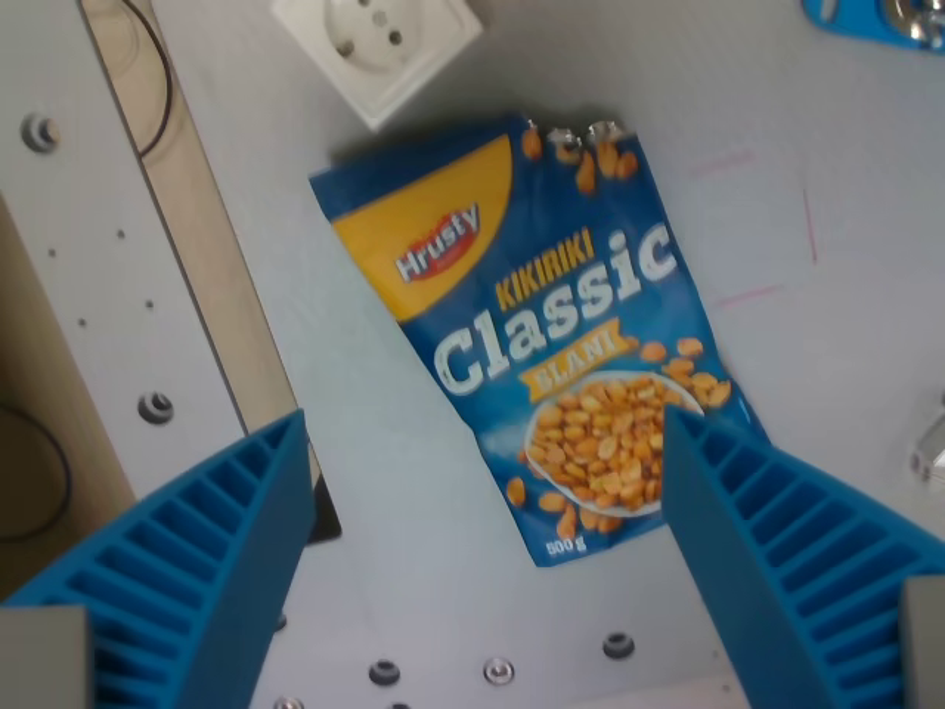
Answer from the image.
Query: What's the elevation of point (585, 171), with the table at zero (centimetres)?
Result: 3.7 centimeters
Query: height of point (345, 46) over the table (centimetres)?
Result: 3.7 centimeters
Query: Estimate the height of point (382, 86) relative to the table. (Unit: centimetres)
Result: 4.0 centimeters
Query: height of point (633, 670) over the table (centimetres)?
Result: 0.0 centimeters
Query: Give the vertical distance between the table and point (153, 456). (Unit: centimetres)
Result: 0.0 centimeters
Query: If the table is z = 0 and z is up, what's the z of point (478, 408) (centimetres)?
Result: 2.8 centimeters
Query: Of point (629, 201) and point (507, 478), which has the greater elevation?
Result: point (629, 201)
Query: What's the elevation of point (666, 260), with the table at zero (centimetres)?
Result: 4.2 centimeters
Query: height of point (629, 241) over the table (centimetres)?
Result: 4.0 centimeters
